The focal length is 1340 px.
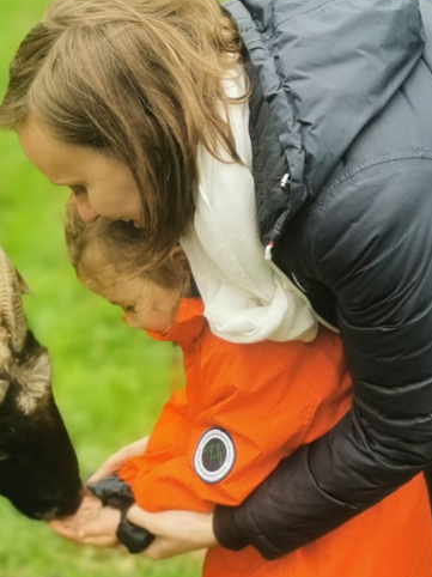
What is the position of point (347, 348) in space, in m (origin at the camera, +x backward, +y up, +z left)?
(-2.34, -0.11, -0.23)

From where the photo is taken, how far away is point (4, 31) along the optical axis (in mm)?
12030

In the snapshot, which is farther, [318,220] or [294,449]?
[294,449]

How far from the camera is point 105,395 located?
5.56m

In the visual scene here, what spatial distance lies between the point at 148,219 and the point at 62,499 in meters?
0.97

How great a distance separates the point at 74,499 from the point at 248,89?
47.5 inches

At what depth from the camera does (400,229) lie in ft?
7.08

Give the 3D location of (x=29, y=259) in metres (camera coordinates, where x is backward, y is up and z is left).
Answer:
(-7.03, 0.15, 0.98)

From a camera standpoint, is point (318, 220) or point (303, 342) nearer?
point (318, 220)

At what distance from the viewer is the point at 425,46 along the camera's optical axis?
2371 millimetres

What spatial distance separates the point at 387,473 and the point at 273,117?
0.69 meters

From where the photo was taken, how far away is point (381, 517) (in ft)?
9.04

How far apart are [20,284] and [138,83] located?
949 mm

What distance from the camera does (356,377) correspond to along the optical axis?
93.7 inches

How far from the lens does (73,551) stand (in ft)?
15.2

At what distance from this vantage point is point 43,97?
2283mm

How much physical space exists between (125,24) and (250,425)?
2.57 ft

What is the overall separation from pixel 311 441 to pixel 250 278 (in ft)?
1.38

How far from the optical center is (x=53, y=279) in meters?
6.79

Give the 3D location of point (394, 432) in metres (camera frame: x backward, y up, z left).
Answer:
(-2.38, -0.26, -0.32)
